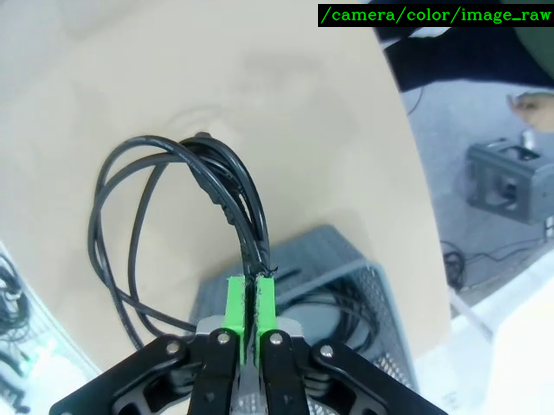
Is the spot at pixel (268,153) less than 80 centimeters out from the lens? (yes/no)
Yes
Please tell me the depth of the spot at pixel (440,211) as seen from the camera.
Approx. 137.7 centimeters
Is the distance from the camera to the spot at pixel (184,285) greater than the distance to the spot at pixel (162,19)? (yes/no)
Yes
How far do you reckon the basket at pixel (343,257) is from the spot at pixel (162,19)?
Approx. 32.3 centimeters
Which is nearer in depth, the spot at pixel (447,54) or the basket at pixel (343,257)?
The basket at pixel (343,257)
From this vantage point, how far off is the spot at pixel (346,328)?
Approx. 43.9 centimeters
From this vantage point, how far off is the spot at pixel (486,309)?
Approx. 150.4 centimeters
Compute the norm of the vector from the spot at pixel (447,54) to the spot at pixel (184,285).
Approx. 75.9 centimeters
